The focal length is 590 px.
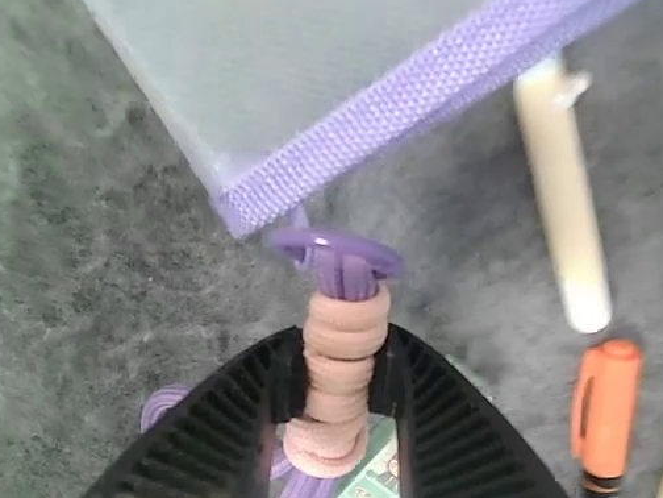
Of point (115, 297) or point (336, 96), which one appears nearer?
point (336, 96)

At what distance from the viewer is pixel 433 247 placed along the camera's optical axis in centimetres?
17.2

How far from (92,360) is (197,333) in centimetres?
3.5

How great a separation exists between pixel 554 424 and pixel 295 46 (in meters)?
0.137

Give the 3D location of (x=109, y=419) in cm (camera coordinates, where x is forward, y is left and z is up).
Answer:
(19.9, 7.1, -5.5)

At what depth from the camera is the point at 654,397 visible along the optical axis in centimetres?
17.6

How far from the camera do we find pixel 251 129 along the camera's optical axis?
0.553 feet

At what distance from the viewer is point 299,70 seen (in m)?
0.163

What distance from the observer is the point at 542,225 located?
167 millimetres

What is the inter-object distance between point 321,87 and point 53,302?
0.106 meters

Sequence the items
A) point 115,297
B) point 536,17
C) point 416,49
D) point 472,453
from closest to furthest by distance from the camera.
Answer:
point 472,453, point 536,17, point 416,49, point 115,297

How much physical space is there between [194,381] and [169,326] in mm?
20

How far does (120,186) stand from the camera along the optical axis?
0.583 ft

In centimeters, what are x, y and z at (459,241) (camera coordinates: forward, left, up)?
(17.1, -3.7, 0.2)

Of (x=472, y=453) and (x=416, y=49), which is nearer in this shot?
(x=472, y=453)

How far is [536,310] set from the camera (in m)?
0.174

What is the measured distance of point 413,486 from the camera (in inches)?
3.42

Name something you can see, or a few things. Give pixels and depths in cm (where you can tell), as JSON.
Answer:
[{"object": "orange marker", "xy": [604, 419], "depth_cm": 17.0}, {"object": "purple ring", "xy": [334, 252]}, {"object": "cream pen", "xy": [563, 195], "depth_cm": 15.7}]
